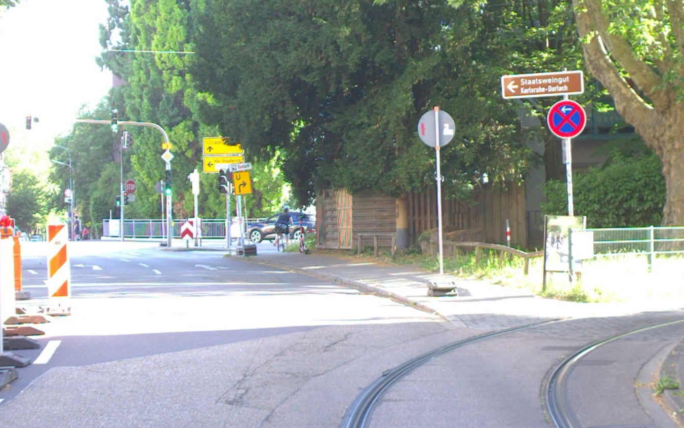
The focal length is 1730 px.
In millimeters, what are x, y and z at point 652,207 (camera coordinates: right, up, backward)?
(7296, 144, -40881)

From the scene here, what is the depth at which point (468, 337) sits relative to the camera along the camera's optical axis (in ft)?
67.3

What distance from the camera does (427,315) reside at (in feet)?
80.0

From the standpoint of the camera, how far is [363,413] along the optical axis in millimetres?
13265

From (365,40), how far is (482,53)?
12.0 feet

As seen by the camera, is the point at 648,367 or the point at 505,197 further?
the point at 505,197

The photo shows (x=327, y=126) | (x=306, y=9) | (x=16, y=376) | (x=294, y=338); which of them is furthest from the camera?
(x=327, y=126)

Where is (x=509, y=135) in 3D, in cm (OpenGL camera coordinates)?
(439, 204, -4551)

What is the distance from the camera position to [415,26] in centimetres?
4549

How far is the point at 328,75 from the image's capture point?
4421 cm

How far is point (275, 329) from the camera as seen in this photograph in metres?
21.6

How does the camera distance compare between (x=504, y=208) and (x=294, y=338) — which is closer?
(x=294, y=338)

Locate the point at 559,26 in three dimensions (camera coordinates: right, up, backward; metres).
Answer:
(6.00, 5.16, -48.05)

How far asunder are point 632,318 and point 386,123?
2128 centimetres

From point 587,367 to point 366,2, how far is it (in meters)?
28.0

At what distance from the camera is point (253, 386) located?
1499 cm

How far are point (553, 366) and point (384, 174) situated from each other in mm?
27772

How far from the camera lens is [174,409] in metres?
13.3

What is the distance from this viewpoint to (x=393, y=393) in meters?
14.6

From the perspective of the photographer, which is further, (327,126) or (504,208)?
(327,126)

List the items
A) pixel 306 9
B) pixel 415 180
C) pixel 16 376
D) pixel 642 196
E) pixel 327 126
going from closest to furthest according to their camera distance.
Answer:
pixel 16 376 < pixel 642 196 < pixel 415 180 < pixel 306 9 < pixel 327 126

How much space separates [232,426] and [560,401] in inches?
119

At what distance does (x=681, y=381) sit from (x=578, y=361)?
122 inches
